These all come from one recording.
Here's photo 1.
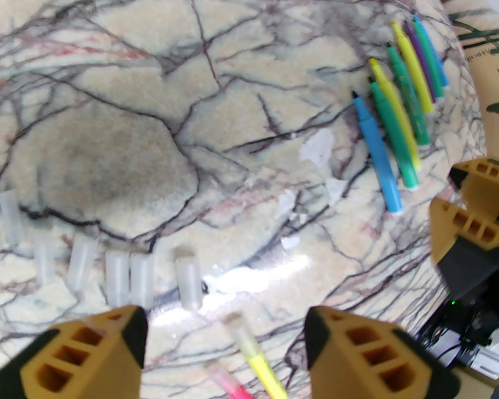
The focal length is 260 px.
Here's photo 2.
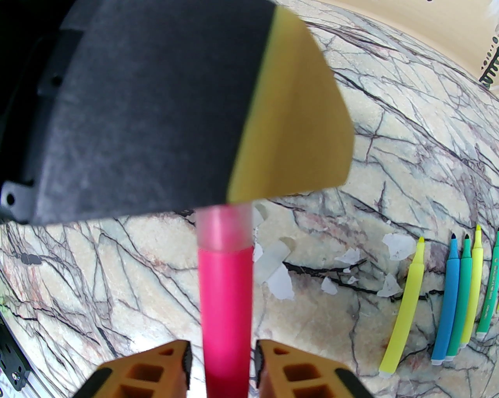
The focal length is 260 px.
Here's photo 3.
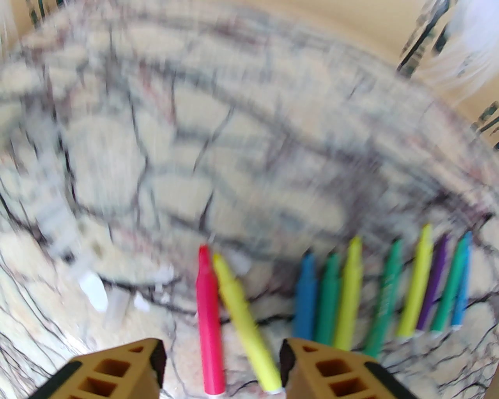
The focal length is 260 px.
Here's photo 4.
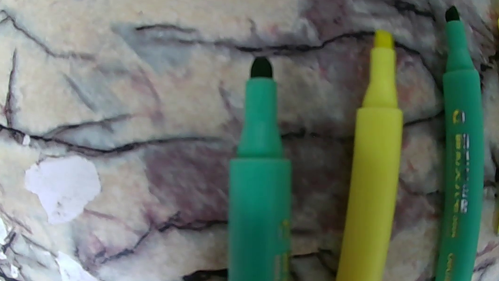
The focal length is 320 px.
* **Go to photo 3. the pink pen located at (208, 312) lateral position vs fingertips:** Left by 1.3 centimetres
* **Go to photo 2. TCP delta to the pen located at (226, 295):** Left by 0.2 centimetres / up by 3.1 centimetres / back by 0.9 centimetres
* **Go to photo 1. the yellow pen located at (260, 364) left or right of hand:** Right
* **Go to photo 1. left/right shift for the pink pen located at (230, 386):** Right by 0.9 centimetres
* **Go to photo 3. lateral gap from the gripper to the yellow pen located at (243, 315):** Right by 1.2 centimetres
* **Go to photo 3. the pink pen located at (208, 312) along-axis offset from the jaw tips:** 6.3 centimetres
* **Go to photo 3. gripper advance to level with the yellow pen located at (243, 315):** 6.1 centimetres
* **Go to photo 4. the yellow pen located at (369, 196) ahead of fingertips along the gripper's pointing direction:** 0.8 centimetres
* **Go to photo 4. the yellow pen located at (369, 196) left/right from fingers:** Right by 2.9 centimetres
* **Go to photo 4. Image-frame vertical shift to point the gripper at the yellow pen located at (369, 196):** Up
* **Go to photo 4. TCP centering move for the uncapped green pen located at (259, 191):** Left by 0.2 centimetres / up by 4.0 centimetres
